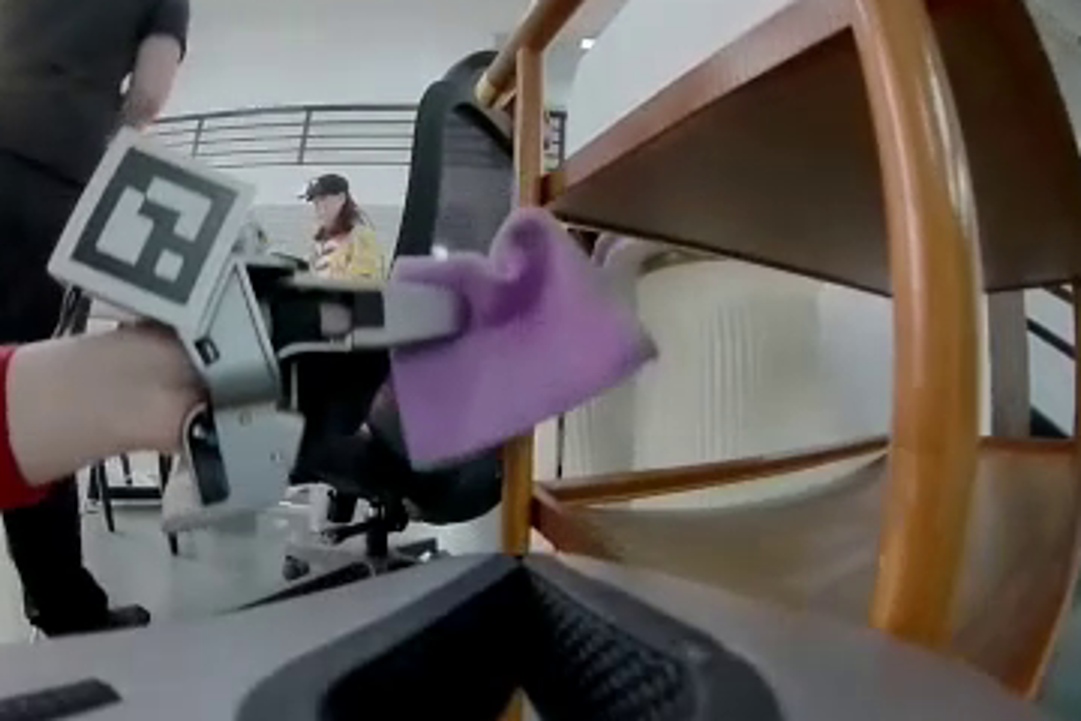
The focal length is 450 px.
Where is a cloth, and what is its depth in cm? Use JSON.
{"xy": [542, 340], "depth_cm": 26.3}
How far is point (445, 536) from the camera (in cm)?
122.9
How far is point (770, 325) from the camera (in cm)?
53.8
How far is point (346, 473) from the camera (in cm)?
61.2
